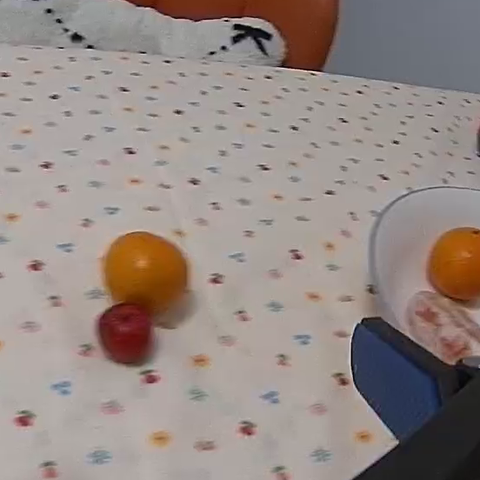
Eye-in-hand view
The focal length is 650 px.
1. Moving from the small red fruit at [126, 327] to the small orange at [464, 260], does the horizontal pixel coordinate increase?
yes
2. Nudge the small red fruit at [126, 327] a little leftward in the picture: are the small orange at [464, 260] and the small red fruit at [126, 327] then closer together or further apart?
further apart
